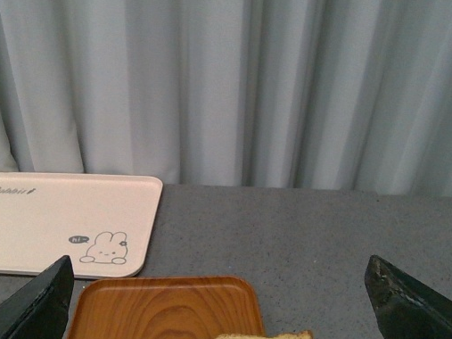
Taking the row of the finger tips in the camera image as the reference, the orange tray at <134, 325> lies below it.
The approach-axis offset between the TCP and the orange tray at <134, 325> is 20 centimetres.
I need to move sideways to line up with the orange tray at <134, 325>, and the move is 7 centimetres left.
